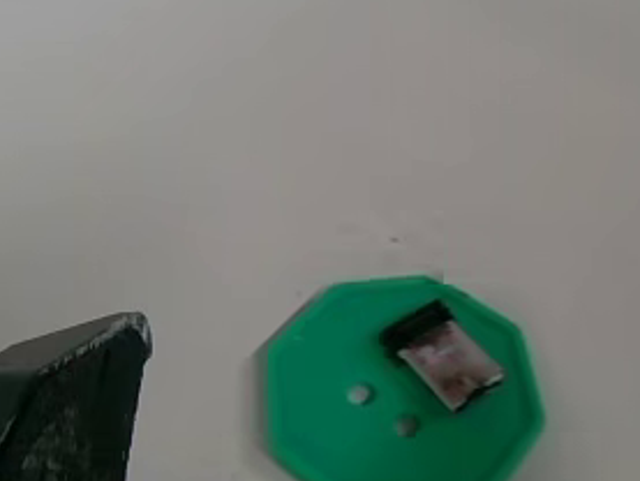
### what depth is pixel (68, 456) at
about 7.9cm

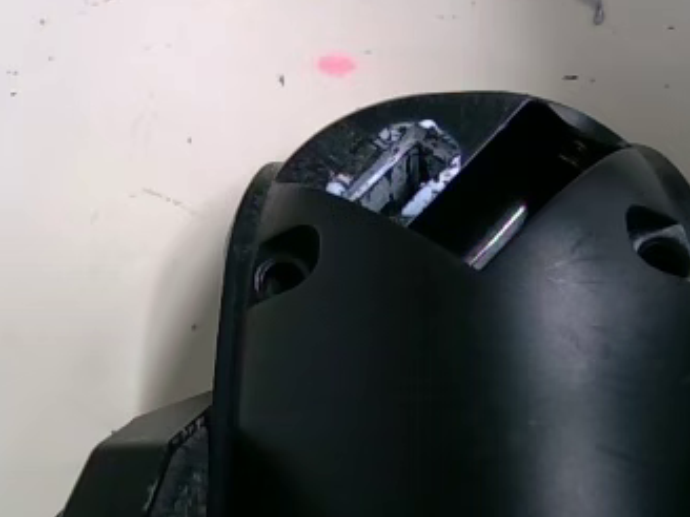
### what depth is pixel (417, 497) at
about 7.8cm

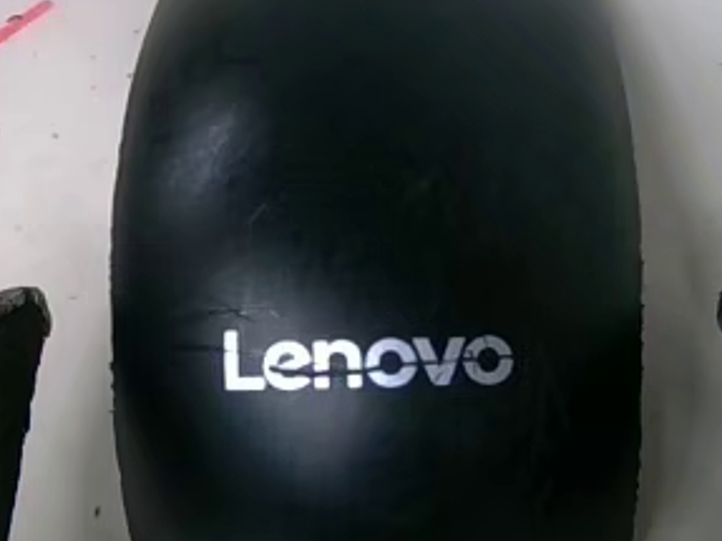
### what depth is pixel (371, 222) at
about 9.5cm

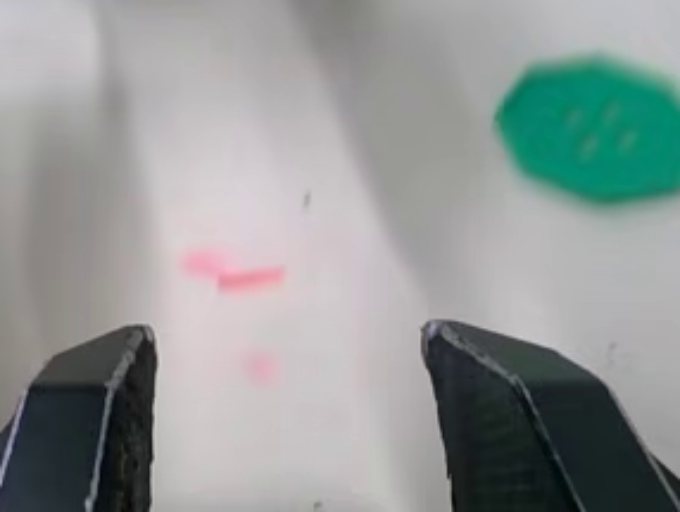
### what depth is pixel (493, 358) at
about 8.5cm

